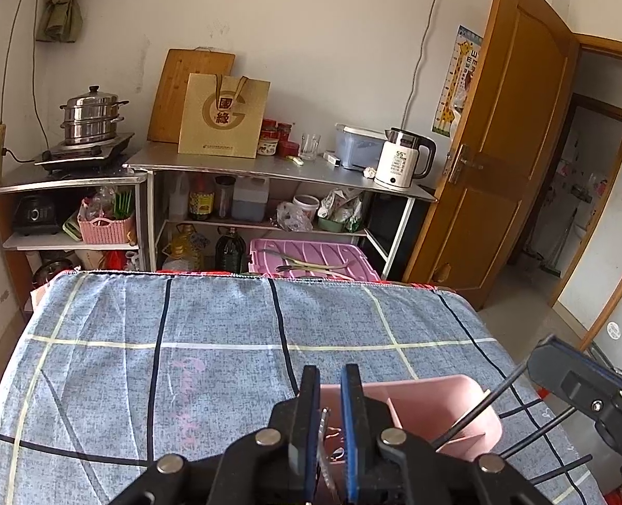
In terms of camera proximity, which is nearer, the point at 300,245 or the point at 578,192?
the point at 300,245

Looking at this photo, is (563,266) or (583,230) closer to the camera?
(583,230)

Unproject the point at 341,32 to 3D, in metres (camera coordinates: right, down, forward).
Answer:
(0.127, -1.061, 1.254)

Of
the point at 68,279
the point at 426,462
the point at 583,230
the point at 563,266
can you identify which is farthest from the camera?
the point at 563,266

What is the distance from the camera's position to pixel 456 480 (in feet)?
0.19

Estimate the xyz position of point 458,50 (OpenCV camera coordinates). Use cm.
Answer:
(77.8, -115.2, 136.8)

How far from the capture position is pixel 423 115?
1545mm

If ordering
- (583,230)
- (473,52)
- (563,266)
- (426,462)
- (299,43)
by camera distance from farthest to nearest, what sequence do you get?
1. (563,266)
2. (583,230)
3. (473,52)
4. (299,43)
5. (426,462)

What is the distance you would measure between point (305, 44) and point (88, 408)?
1.53m

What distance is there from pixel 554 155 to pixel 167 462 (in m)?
3.61

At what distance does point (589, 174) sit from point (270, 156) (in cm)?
371.4

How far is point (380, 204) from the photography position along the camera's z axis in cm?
161.4

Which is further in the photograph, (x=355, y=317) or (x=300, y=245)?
(x=300, y=245)

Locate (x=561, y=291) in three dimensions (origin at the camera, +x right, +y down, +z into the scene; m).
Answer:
(2.299, 0.279, 2.251)

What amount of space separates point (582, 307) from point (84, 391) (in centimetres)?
316.3

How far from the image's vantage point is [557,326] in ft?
6.67

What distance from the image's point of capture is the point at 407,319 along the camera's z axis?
0.51 meters

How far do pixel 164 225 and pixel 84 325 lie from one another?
106.7 cm

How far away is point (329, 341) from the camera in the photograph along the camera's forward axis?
427 millimetres

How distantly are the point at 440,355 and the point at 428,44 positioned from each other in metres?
1.61

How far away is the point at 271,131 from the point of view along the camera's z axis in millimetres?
1373

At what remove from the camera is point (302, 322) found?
17.60 inches

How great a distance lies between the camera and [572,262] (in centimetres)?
215.4
